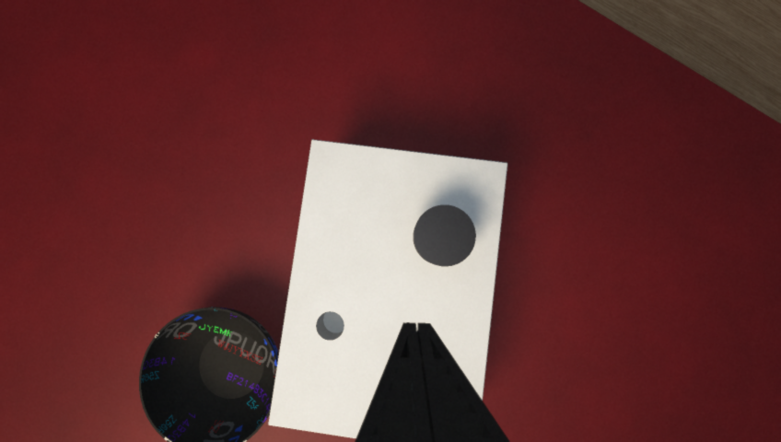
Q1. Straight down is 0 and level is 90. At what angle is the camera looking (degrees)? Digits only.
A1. 5

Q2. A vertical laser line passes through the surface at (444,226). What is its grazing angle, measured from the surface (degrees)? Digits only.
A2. 90

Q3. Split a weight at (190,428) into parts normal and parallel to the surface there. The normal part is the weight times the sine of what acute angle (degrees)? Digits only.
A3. 25

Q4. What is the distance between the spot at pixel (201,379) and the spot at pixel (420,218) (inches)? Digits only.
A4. 8

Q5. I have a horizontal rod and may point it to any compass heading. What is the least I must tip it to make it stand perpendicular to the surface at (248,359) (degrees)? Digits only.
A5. 90

